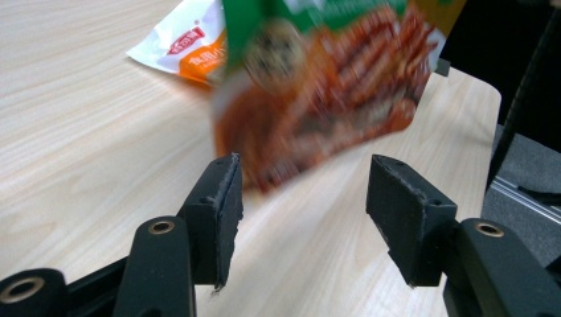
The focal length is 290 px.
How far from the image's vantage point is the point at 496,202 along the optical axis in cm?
111.5

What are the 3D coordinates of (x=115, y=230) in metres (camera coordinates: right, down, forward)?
(-0.102, 0.046, 0.178)

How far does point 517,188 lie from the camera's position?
118.2 cm

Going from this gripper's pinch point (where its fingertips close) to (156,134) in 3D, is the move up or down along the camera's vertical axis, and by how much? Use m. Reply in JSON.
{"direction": "up", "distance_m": 0.026}

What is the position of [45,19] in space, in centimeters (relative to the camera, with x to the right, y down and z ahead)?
(-25.8, -15.4, 31.4)

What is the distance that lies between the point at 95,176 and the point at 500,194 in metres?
1.400

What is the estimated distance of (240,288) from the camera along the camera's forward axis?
0.169 metres

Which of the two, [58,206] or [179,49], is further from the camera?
[179,49]

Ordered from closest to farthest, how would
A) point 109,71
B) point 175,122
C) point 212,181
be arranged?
1. point 212,181
2. point 175,122
3. point 109,71

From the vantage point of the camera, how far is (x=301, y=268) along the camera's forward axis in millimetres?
182

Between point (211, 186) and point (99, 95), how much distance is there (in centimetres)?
23.1

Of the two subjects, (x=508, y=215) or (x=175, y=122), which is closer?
(x=175, y=122)

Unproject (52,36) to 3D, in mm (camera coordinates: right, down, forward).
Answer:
(-236, -127, 296)

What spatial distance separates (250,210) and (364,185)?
0.320ft

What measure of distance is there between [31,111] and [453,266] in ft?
0.973

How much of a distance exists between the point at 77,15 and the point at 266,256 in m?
0.354

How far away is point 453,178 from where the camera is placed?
25.9 cm

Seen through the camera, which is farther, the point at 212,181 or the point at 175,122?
the point at 175,122

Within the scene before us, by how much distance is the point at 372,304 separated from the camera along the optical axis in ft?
0.574

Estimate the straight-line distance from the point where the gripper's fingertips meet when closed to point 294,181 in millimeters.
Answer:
115

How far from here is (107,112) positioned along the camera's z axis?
24.0 centimetres

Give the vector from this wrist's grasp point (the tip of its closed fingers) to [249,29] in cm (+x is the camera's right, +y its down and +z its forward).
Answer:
(-2.4, -6.6, 2.0)

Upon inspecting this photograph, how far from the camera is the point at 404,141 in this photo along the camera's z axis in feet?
0.921

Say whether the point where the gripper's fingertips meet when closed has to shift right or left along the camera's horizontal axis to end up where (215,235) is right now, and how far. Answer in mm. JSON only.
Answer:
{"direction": "left", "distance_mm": 27}

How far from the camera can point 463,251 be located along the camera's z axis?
64mm

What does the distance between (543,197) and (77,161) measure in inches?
59.98

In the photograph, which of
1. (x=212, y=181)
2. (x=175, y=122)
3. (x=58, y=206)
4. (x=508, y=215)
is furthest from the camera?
(x=508, y=215)
